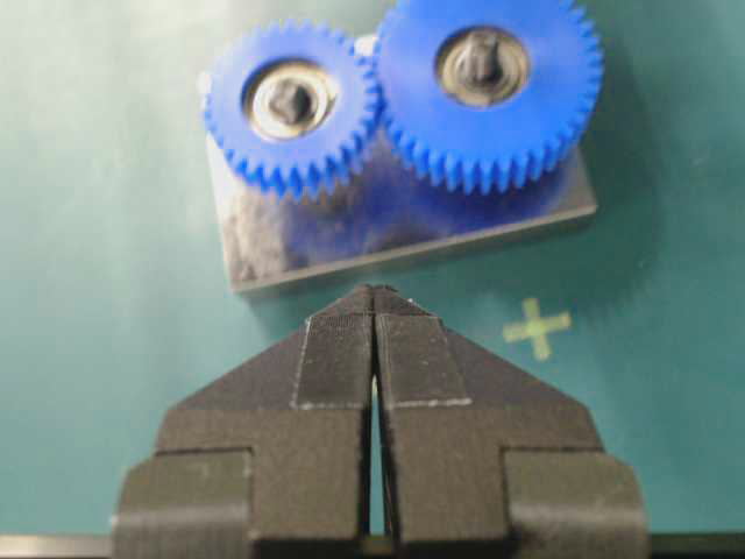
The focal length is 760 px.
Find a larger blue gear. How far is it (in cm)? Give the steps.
Pixel: (487, 86)
Edges: (384, 96), (597, 96)
Apparent size = 597 − 384 = 213 px
True size ≈ 7.2 cm
Depth = focal length × true size ÷ apparent size = 760 × 7.2 ÷ 213 = 25.7 cm
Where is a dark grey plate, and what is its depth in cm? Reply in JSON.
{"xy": [396, 234], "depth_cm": 29.0}
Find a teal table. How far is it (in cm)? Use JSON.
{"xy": [93, 351], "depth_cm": 31.7}
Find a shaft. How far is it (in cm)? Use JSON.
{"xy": [289, 103], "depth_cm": 25.8}
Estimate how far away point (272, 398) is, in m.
0.095
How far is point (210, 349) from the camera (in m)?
0.310
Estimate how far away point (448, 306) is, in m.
0.302
